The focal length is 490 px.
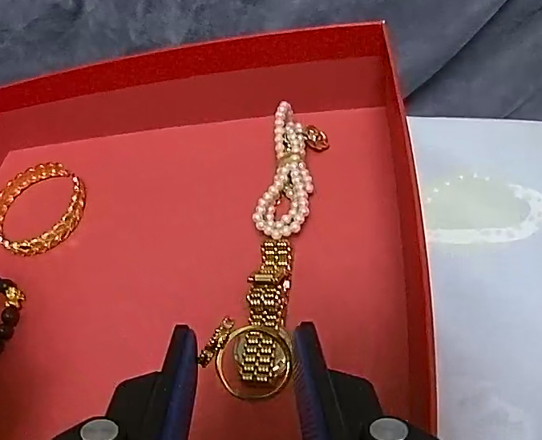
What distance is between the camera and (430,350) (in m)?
0.114

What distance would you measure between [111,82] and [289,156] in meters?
0.104

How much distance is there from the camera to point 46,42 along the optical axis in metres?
0.687

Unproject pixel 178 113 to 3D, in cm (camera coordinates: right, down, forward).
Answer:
(-4.8, -5.6, 25.3)

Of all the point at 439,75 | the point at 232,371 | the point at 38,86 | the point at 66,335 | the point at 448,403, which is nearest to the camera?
the point at 448,403

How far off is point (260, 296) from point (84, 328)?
7.9 cm

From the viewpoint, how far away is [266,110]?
0.810 ft

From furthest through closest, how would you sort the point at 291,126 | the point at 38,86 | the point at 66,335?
the point at 38,86 → the point at 291,126 → the point at 66,335

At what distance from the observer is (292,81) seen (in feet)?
0.761

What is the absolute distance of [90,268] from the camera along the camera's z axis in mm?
214

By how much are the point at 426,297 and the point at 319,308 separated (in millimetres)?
63

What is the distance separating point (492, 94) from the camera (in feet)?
1.924

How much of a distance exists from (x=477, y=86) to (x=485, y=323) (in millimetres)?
509

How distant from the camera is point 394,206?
201mm

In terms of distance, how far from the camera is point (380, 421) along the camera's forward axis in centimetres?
8.1

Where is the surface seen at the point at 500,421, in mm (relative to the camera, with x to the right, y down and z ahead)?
(77, 67, 142)

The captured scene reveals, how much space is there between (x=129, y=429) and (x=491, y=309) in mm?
138

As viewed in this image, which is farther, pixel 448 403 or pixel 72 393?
pixel 72 393

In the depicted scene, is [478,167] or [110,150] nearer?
[478,167]

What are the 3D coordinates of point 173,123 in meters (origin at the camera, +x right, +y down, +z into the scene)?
(-0.052, -0.052, 0.258)

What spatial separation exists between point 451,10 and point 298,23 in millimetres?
196

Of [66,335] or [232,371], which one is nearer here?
[232,371]

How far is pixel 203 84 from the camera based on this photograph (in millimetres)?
238
